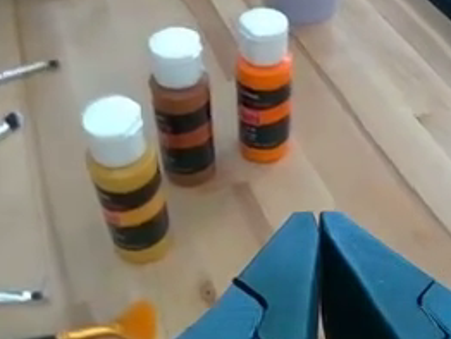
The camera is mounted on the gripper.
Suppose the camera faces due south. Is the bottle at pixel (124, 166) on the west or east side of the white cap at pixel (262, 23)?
east
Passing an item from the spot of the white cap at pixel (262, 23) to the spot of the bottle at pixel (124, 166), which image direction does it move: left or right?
left
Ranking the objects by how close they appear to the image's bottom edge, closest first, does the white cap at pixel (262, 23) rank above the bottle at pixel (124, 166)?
no
